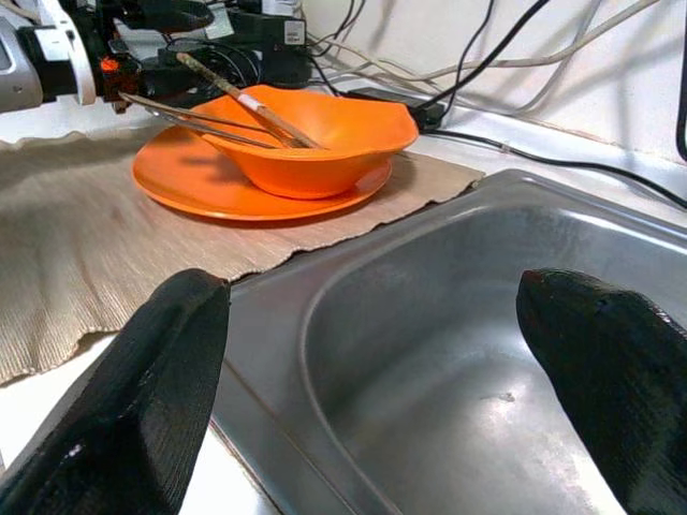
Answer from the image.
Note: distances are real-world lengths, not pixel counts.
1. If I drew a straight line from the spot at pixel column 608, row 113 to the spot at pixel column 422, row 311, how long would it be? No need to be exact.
0.30 metres
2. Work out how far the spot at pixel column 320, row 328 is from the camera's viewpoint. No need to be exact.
0.26 metres
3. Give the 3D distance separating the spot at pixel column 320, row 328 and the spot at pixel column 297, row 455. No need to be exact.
0.10 metres
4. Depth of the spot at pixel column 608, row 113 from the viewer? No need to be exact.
0.45 metres
